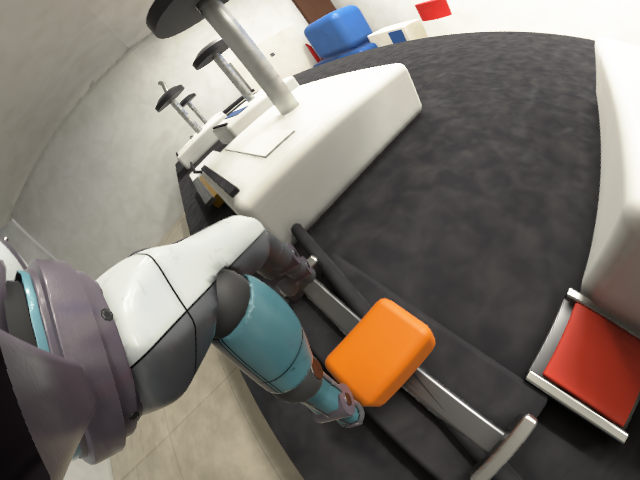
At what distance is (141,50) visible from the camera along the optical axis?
2670mm

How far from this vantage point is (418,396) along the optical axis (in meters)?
0.19

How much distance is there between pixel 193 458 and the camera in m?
1.10

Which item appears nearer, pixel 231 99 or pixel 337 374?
pixel 337 374

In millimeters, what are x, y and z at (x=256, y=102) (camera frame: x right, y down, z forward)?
(-358, -776, 1218)

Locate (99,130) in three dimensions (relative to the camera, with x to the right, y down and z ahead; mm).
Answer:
(-3921, -1947, 2846)

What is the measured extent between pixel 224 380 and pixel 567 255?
1.84m

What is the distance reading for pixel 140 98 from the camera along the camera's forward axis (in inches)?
121.57

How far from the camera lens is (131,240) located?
392.0 centimetres

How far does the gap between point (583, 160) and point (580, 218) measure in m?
0.14

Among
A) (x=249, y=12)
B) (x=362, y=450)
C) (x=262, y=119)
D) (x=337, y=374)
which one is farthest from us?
(x=249, y=12)

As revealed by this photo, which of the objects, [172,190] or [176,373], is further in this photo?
[172,190]

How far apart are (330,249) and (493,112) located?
0.49m

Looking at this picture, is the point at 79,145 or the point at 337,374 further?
the point at 79,145

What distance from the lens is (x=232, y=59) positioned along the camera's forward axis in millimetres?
3711

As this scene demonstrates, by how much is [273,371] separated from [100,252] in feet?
18.29

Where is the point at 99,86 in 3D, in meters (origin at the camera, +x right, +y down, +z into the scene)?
(-3.891, -2.708, 2.502)

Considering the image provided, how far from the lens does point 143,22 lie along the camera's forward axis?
2082 millimetres

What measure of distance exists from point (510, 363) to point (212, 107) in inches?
201.33

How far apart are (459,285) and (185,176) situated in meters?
2.16

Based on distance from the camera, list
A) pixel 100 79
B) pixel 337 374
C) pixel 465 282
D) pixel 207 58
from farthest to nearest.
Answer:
pixel 100 79 > pixel 207 58 > pixel 465 282 > pixel 337 374

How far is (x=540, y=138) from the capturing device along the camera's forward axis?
313mm

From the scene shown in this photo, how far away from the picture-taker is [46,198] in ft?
8.29
